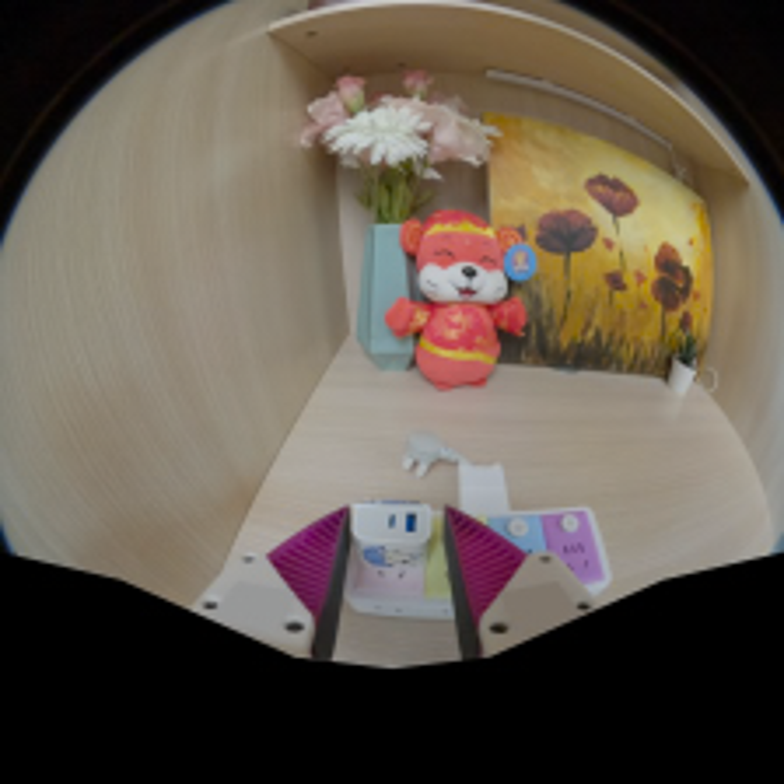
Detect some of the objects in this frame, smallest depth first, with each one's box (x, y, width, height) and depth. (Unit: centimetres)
- colorful power strip: [346, 508, 266, 112], 17.6 cm
- white power plug: [402, 430, 67, 46], 26.4 cm
- red plush toy: [385, 210, 140, 178], 31.8 cm
- light blue vase: [357, 224, 59, 147], 35.6 cm

